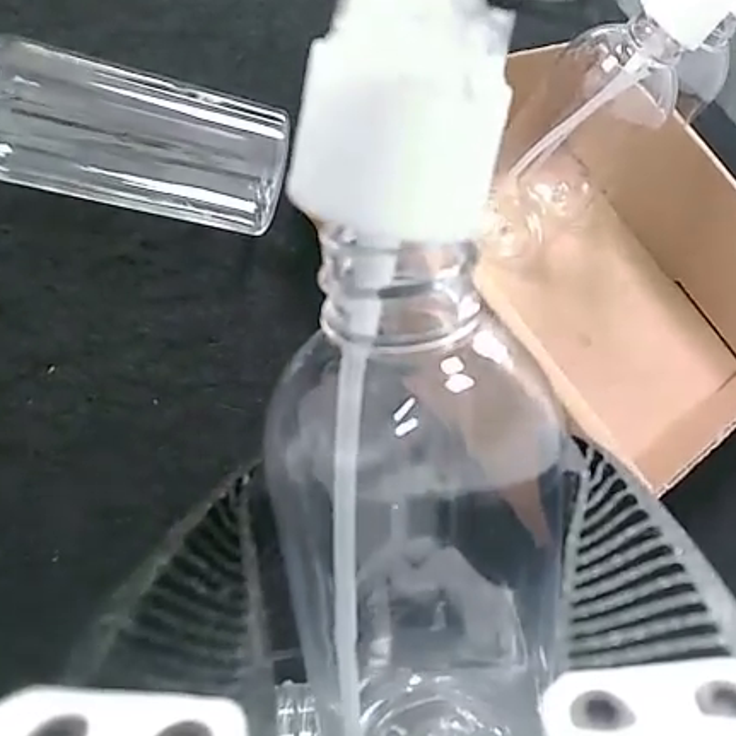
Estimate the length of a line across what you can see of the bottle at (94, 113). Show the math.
Physical span ≈ 4.0 cm
Edge pixels: (74, 195), (107, 64)
Span in pixels = √((107 − 74)² + (195 − 64)²) = 135 px
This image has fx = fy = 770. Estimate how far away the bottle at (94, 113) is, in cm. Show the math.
Distance from the camera = focal length × physical span / span in pixels = 770 × 4.0 / 135 = 22.8 cm
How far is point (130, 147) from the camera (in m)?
0.235
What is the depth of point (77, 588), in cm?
19.8
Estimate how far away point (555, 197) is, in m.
0.342
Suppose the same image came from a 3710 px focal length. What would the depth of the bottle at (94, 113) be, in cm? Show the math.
Distance from the camera = focal length × physical span / span in pixels = 3710 × 4.0 / 135 = 109.9 cm
